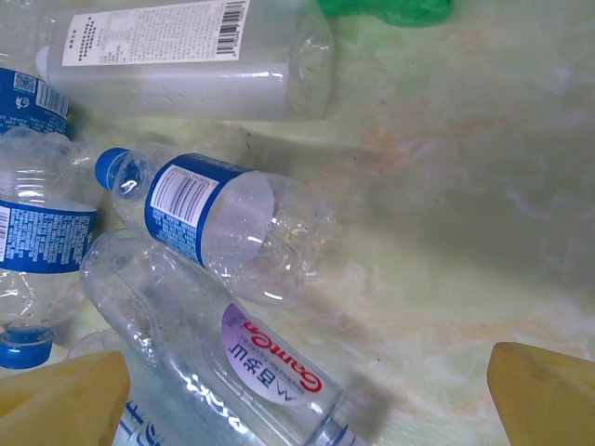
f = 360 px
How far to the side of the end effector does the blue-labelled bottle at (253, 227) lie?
The lateral shift required before the jaws line up with the blue-labelled bottle at (253, 227) is 2.2 cm to the left.
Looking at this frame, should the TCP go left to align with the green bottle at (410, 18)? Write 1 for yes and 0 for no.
0
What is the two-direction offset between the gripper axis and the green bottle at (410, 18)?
To line the gripper up with the green bottle at (410, 18) in its own frame, it should move 5.2 cm to the right and 9.0 cm up.
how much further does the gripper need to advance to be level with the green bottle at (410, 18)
Ignoring sideways offset, the green bottle at (410, 18) is ahead of the fingertips along the gripper's pointing direction by 13.3 cm.
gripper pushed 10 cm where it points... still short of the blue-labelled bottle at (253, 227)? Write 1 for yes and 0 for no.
0
